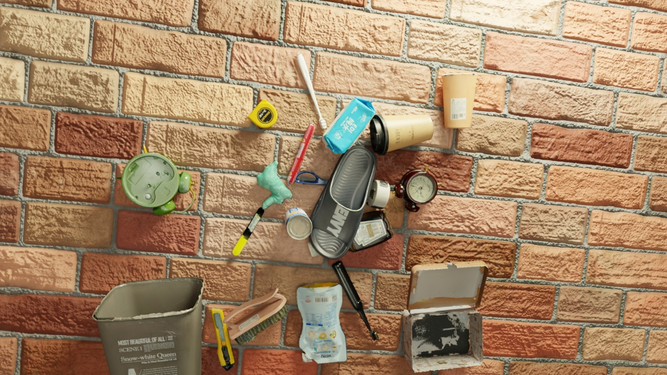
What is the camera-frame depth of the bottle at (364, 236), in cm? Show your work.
Edge pixels: (311, 254), (388, 221)
Real size across the view ~ 19.5 cm
Size in pixels = sqrt((388 - 311)**2 + (254 - 221)**2) = 84 px
Focal length ~ 480 px
Distance = focal length * real size / size in pixels = 480 * 19.5 / 84 = 111.4 cm
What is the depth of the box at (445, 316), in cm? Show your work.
Edge pixels: (445, 263), (445, 369)
Real size across the view ~ 24.8 cm
Size in pixels = 369 - 263 = 106 px
Distance = focal length * real size / size in pixels = 480 * 24.8 / 106 = 112.3 cm
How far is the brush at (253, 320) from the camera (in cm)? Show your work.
Edge pixels: (228, 336), (284, 296)
Real size across the view ~ 15.6 cm
Size in pixels = sqrt((284 - 228)**2 + (336 - 296)**2) = 69 px
Distance = focal length * real size / size in pixels = 480 * 15.6 / 69 = 108.5 cm
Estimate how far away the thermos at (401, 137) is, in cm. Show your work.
Edge pixels: (370, 134), (433, 134)
Real size across the view ~ 14.3 cm
Size in pixels = 433 - 370 = 63 px
Distance = focal length * real size / size in pixels = 480 * 14.3 / 63 = 109.0 cm
